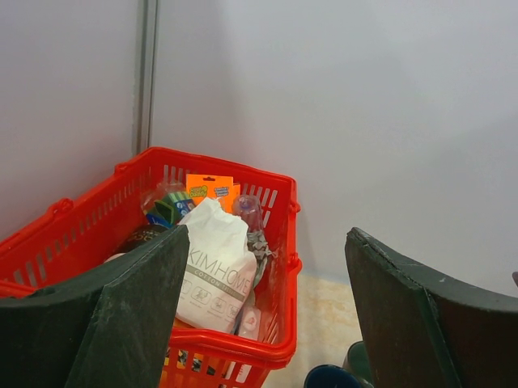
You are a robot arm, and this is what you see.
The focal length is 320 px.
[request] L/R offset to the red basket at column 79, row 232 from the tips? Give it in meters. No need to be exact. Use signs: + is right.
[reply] -0.26
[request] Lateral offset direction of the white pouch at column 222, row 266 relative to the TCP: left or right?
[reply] left
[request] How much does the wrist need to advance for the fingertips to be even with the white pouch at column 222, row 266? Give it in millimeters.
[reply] 112
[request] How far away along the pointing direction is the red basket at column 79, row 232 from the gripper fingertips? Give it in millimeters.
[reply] 160
